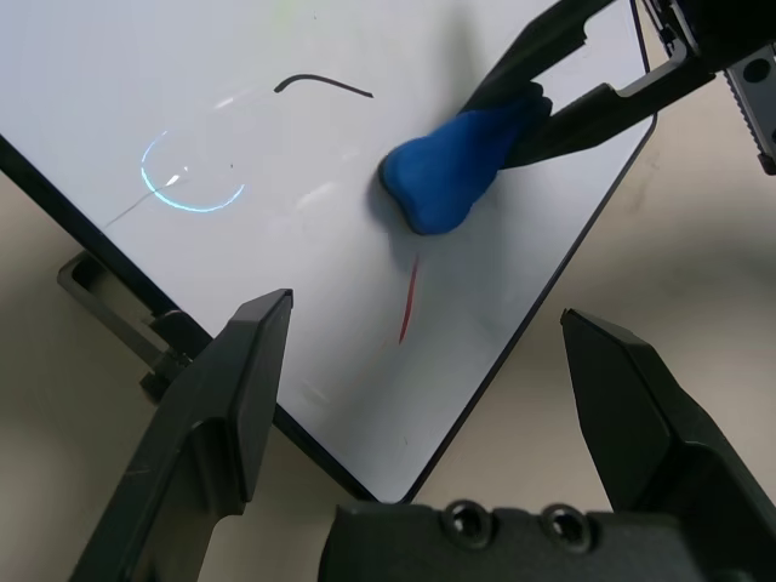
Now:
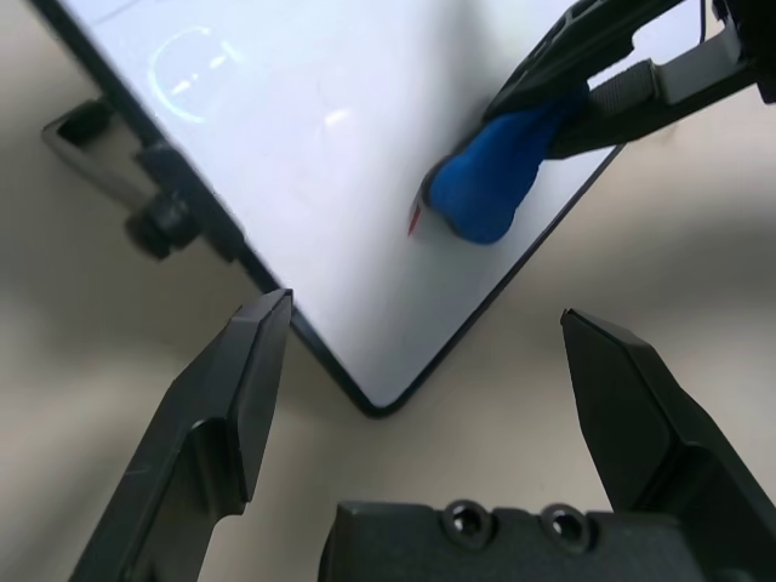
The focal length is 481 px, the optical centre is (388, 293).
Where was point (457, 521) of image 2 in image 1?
on the gripper
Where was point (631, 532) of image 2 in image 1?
on the gripper
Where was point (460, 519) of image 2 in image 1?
on the gripper
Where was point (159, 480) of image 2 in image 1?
on the gripper
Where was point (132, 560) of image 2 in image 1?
on the gripper
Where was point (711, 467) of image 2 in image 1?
on the gripper
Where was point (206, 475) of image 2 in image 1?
on the gripper
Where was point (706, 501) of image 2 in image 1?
on the gripper
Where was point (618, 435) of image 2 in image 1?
on the gripper
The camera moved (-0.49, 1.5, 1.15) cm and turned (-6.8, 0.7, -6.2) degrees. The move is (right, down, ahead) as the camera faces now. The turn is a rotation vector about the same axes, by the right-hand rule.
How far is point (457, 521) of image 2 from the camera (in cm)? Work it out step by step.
In image 1: it moves with the camera, so can't triangulate
Depth ≈ 6.0 cm
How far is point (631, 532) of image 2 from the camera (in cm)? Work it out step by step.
In image 1: it moves with the camera, so can't triangulate
Depth ≈ 5.9 cm
